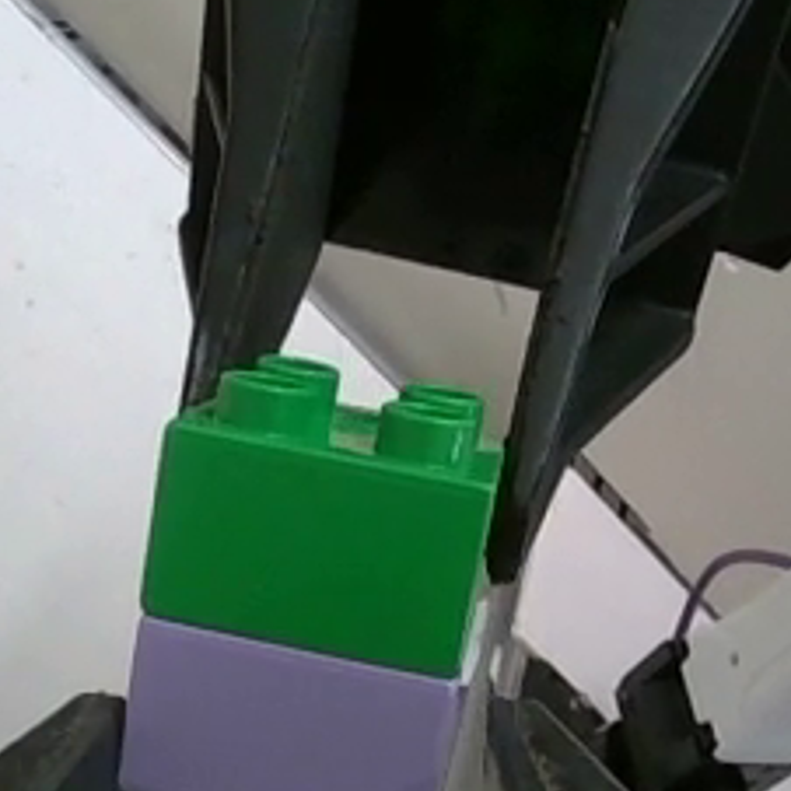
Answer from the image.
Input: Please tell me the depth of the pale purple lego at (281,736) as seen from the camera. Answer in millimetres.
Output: 132 millimetres
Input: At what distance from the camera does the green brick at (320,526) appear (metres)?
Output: 0.128 metres
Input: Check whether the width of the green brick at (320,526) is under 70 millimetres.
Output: yes
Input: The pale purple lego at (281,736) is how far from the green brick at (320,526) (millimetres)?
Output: 21 millimetres
